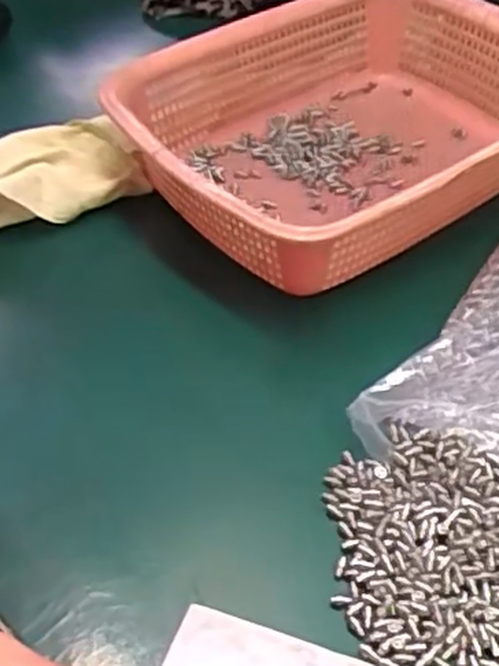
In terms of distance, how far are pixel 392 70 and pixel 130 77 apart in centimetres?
23.3

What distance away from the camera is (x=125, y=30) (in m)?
0.844

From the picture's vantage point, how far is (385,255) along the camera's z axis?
1.738 ft

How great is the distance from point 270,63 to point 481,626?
1.500 ft

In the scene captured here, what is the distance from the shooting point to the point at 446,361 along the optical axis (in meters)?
0.451

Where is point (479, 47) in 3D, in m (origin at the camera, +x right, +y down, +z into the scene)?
(0.175, -0.215, 0.634)

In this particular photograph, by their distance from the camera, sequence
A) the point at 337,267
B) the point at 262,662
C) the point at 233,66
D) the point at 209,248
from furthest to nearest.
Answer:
the point at 233,66 → the point at 209,248 → the point at 337,267 → the point at 262,662

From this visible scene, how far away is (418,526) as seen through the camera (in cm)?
38.7

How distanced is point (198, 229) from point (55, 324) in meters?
0.111

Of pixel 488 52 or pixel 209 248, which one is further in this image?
pixel 488 52

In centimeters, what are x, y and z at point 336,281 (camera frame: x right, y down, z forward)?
(5.4, -3.1, 50.8)

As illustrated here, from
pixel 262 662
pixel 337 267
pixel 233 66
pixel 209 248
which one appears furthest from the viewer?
pixel 233 66

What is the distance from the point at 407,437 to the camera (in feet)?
1.384

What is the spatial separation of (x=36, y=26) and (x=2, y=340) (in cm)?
49.7

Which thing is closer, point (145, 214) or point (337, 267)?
point (337, 267)

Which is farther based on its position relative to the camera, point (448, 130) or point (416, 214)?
point (448, 130)

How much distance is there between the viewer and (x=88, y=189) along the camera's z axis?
1.847ft

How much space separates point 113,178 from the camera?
0.580 m

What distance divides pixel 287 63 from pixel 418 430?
13.84 inches

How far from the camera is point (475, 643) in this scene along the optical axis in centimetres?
34.5

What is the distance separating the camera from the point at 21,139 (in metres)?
0.598

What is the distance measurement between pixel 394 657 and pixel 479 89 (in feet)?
1.530

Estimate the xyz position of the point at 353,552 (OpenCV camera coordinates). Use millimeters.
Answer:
(49, 105, 379)
